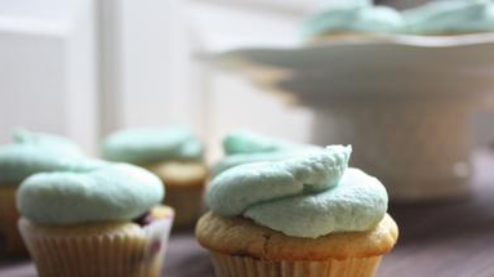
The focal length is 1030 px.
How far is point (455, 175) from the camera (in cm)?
60.5
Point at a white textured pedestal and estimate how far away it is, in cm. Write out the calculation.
Pixel: (404, 143)
Opposite edges: (315, 116), (470, 164)
Span in the image = √((470 − 315)² + (164 − 116)²) = 162 px
Physical span ≈ 9.3 cm
Depth = focal length × physical span / span in the image = 1030 × 9.3 / 162 = 59.1 cm
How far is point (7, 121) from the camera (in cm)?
57.7
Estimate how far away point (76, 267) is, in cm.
41.0
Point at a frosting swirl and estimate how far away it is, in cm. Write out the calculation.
Pixel: (302, 195)
Opposite edges: (208, 192), (387, 197)
Span in the image = √((387 − 208)² + (197 − 192)²) = 179 px
Physical span ≈ 6.4 cm
Depth = focal length × physical span / span in the image = 1030 × 6.4 / 179 = 36.8 cm
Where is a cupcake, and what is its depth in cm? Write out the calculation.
Pixel: (297, 238)
Opposite edges: (212, 254), (392, 223)
Span in the image = √((392 − 212)² + (254 − 223)²) = 183 px
Physical span ≈ 6.6 cm
Depth = focal length × physical span / span in the image = 1030 × 6.6 / 183 = 37.1 cm
